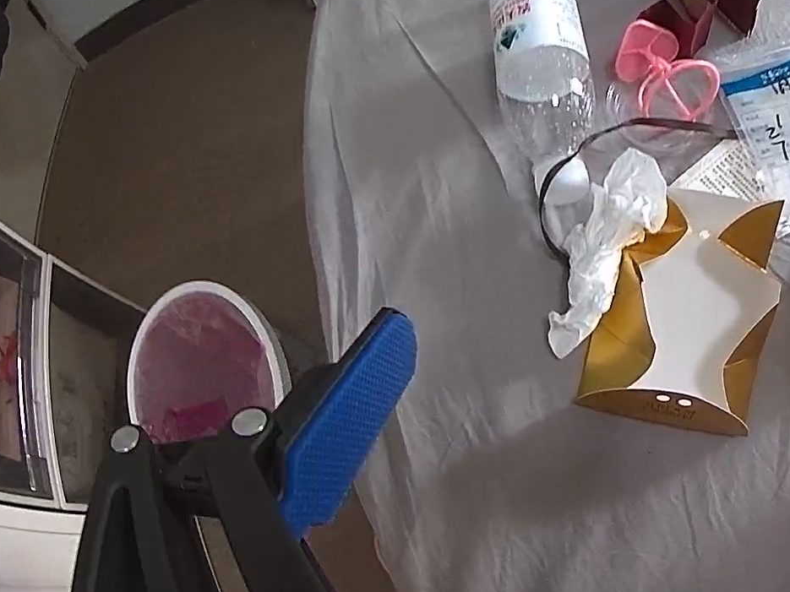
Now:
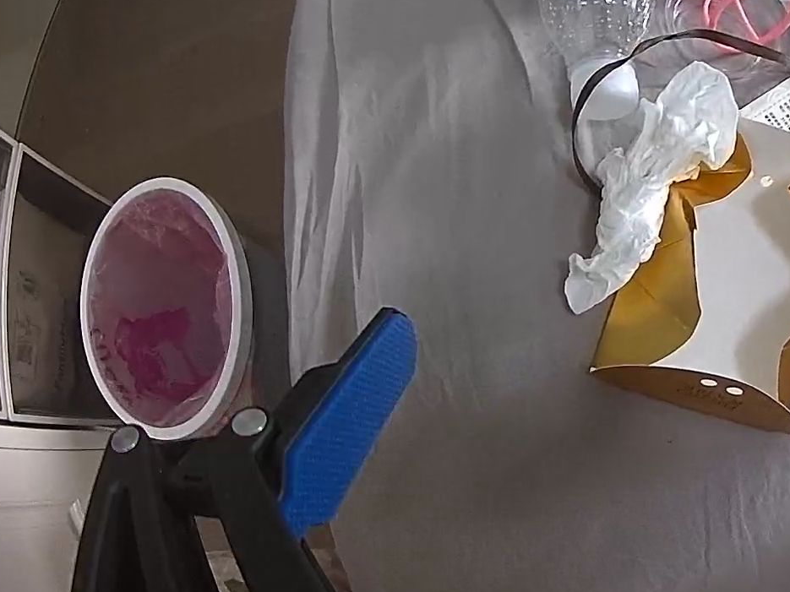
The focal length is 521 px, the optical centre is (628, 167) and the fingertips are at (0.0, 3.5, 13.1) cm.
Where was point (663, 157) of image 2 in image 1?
[611, 228]
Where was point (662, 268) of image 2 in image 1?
[625, 315]
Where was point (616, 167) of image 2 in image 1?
[577, 240]
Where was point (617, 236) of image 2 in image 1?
[581, 294]
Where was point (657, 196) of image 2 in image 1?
[609, 259]
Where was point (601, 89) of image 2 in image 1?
[557, 180]
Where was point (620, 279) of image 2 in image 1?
[588, 327]
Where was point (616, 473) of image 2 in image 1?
[608, 481]
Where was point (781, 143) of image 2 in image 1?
[707, 202]
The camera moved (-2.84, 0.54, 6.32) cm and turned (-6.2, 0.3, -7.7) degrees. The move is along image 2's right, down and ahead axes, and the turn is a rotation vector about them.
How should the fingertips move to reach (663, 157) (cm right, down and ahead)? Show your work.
Match in image 1: (611, 228)
Lens distortion: small
With the camera's turn undone = (611, 228) rotated by (6.2, -0.3, 7.7) degrees = (604, 169)
Parallax in x = 604 - 663 = -59 px
Pixels from centre = 604 - 628 = -24 px
Depth = (focal length × move right - pixels from centre × move ahead) / parallax = (521 × (-2.84) - (-24) × 6.32) / (-59) = (-1479.64 - (-151.68)) / (-59) = -1327.96 / (-59) = 22.5 cm
Right of the camera = (x - centre x) × depth / focal length = (663 - 628) × 22.5 / 521 = 1.5 cm
Down from the camera = (y - centre y) × depth / focal length = (157 - 167) × 22.5 / 521 = -0.4 cm
Offset = (right, down, depth) - fingertips = (1.5, -0.4, 22.5) - (0.0, 3.5, 13.1) = (1.5, -3.9, 9.4) cm
If I closed now, would that point be between the fingertips? no
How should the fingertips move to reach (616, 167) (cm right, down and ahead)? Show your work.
Match in image 1: (577, 240)
Lens distortion: small
With the camera's turn undone = (577, 240) rotated by (6.2, -0.3, 7.7) degrees = (569, 176)
Parallax in x = 569 - 616 = -47 px
Pixels from centre = 569 - 628 = -59 px
Depth = (focal length × move right - pixels from centre × move ahead) / parallax = (521 × (-2.84) - (-59) × 6.32) / (-47) = (-1479.64 - (-372.88)) / (-47) = -1106.76 / (-47) = 23.5 cm
Right of the camera = (x - centre x) × depth / focal length = (616 - 628) × 23.5 / 521 = -0.5 cm
Down from the camera = (y - centre y) × depth / focal length = (167 - 167) × 23.5 / 521 = 0.0 cm
Offset = (right, down, depth) - fingertips = (-0.5, 0.0, 23.5) - (0.0, 3.5, 13.1) = (-0.5, -3.5, 10.4) cm
If I closed now, would that point be between the fingertips? no
